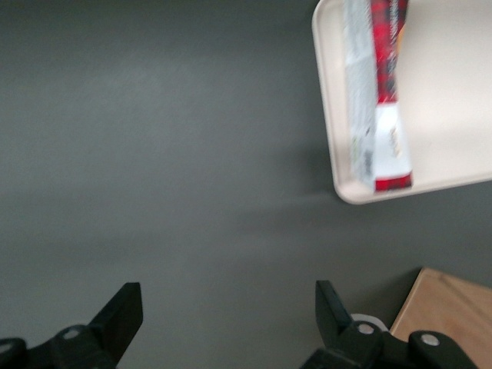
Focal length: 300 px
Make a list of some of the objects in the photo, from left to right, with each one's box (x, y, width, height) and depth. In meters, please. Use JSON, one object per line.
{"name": "beige plastic tray", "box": [313, 0, 179, 204], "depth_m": 0.368}
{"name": "red white snack package", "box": [344, 0, 68, 191], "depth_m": 0.303}
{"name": "brown wooden block", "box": [391, 268, 101, 100], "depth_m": 0.368}

